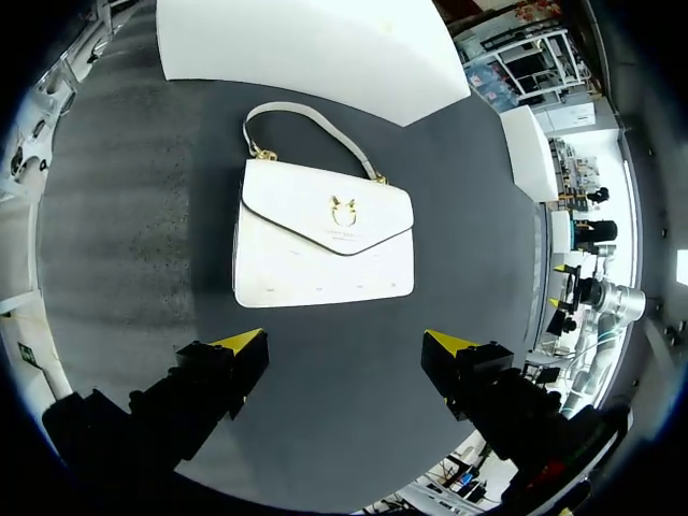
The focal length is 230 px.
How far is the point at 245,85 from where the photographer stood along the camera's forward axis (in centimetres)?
21.6

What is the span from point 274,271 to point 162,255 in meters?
0.135

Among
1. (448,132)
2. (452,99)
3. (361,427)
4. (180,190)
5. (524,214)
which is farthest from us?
(524,214)

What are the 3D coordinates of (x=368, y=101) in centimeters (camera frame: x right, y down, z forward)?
(3.5, -22.0, 26.9)

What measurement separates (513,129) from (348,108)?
0.753 meters

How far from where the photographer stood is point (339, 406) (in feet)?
0.967

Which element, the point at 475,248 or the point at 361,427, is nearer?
the point at 361,427

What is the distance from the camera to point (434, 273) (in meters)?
0.384

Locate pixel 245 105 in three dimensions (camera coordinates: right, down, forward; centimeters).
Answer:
(-12.3, -18.8, 22.0)

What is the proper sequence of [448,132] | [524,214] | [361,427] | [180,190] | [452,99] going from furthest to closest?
[524,214], [448,132], [361,427], [452,99], [180,190]

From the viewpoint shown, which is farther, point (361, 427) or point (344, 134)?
point (361, 427)

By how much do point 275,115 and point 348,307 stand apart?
0.891 feet

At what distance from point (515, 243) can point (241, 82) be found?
84.6cm

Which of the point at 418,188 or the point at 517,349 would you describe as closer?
the point at 418,188

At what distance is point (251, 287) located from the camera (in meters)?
0.176

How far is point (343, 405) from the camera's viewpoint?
0.978 ft

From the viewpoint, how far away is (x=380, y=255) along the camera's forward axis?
24.2 centimetres

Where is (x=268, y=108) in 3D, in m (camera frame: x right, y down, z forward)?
(-0.093, -0.182, 0.226)

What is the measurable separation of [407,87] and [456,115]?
0.322 m

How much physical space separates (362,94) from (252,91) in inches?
5.84

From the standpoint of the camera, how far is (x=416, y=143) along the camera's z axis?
361mm

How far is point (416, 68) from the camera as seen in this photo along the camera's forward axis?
18.5 centimetres

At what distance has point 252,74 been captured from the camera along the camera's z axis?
0.196 metres
